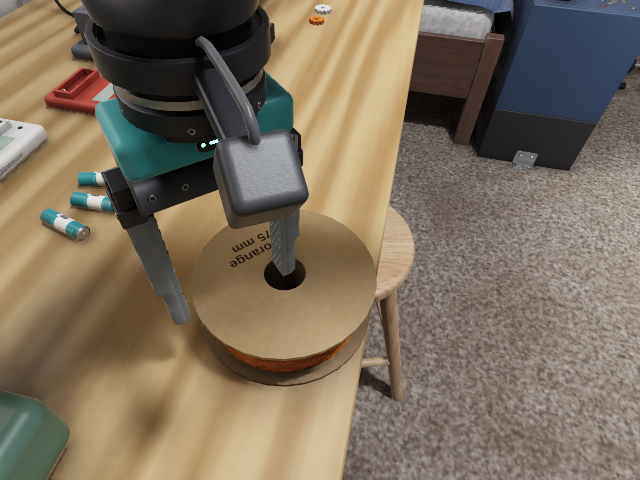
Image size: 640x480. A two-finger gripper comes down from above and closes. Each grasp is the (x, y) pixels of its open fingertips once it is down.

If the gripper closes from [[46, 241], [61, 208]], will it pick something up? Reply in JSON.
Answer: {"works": true}

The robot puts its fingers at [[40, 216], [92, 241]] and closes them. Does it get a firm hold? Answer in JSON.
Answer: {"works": true}

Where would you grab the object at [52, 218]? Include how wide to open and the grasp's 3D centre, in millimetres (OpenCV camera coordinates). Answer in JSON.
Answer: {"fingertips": [[50, 240], [80, 216]], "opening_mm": 35, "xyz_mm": [-239, -11, 404]}

